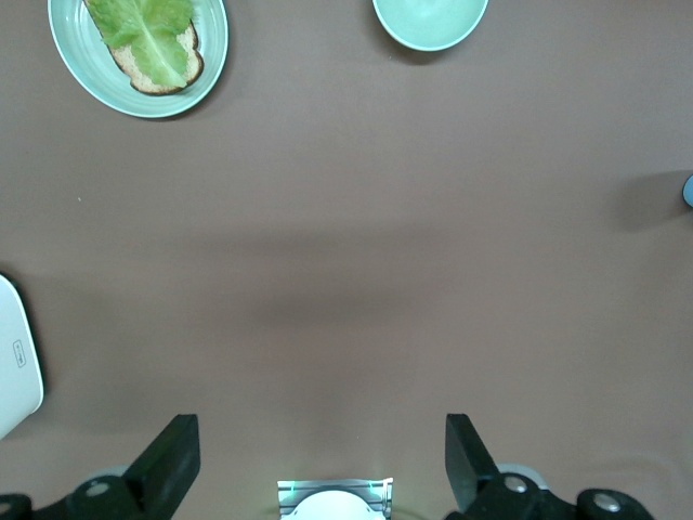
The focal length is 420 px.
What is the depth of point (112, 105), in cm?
50.2
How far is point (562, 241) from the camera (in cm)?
61.1
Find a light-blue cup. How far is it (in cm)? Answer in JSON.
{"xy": [429, 26], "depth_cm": 50.0}
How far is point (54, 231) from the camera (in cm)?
56.4
